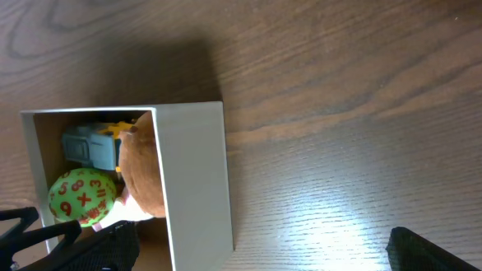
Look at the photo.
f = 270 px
Give me the depth of the green numbered ball located at 83,192. [inches]
11.5 inches
gripper to the green numbered ball located at 83,192: go left or go right?
left
